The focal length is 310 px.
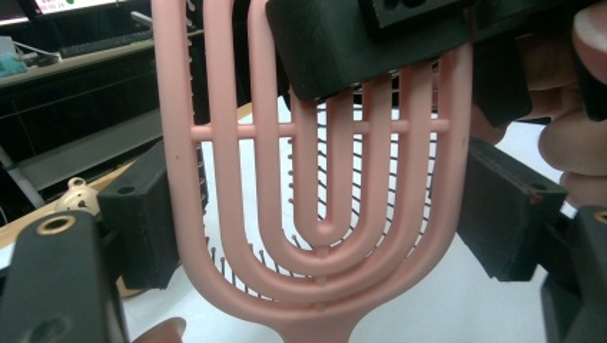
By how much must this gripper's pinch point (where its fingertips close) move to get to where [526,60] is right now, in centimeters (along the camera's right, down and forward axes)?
(7.4, -3.5, 0.1)

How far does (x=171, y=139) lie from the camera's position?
0.074 metres

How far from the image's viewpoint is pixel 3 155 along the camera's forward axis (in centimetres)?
127.5

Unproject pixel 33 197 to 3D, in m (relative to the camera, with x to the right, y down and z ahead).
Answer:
(-1.199, 0.115, 1.366)

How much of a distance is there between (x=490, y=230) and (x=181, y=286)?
0.246 m

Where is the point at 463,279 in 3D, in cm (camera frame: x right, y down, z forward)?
(11.6, 7.9, 22.6)

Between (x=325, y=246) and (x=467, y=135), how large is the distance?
0.156 feet

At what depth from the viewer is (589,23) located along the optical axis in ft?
0.262

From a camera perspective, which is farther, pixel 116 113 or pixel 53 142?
pixel 116 113

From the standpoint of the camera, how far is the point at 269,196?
78 mm

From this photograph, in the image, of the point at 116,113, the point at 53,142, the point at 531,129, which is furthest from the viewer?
the point at 116,113

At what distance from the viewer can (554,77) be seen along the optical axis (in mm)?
109

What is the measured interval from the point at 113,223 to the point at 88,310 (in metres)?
0.026

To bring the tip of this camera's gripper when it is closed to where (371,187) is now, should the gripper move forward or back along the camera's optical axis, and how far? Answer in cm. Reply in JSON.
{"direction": "back", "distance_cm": 2.5}

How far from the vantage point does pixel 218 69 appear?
77 millimetres

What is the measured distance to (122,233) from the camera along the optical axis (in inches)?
2.76

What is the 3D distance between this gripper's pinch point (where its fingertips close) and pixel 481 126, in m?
0.064

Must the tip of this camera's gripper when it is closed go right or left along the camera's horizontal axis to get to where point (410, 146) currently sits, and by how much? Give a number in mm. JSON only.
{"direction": "right", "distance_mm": 23}

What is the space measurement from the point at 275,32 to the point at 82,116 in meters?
1.821

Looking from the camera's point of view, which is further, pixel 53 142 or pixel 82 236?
pixel 53 142

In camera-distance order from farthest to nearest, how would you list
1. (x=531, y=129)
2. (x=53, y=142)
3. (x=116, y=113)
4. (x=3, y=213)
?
(x=116, y=113) → (x=53, y=142) → (x=3, y=213) → (x=531, y=129)

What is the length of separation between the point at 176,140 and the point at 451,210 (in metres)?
0.075

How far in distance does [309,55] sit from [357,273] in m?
0.060

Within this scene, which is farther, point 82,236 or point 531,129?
point 531,129

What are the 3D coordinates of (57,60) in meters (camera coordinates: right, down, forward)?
(-0.929, -0.421, 1.163)

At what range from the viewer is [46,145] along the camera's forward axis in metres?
1.423

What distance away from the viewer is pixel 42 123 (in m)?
1.400
